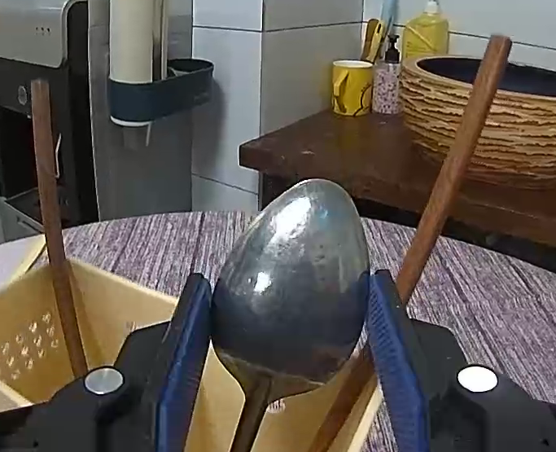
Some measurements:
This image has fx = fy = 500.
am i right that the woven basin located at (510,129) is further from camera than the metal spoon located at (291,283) yes
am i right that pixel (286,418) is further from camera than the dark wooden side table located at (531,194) no
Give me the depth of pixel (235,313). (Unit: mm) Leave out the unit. 120
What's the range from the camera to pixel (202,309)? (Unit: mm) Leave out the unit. 115
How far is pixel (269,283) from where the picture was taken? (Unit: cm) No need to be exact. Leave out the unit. 12
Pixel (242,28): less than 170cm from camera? yes
